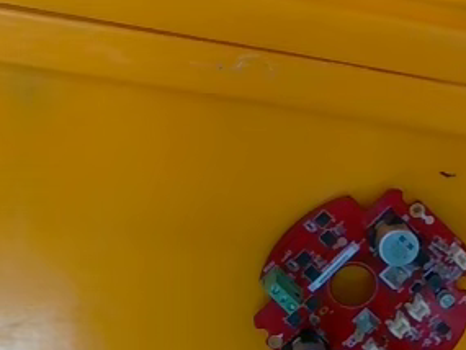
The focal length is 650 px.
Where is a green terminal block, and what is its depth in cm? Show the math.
Pixel: (282, 288)
Opposite edges: (266, 273), (298, 305)
Span in the image = √((298 - 266)² + (305 - 273)²) = 45 px
Actual span ≈ 1.9 cm
Distance = focal length · actual span / span in the image = 650 · 1.9 / 45 = 27.4 cm
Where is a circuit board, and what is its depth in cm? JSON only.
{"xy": [411, 306], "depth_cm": 27.5}
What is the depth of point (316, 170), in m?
0.267
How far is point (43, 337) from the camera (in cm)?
28.4
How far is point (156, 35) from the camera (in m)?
0.181
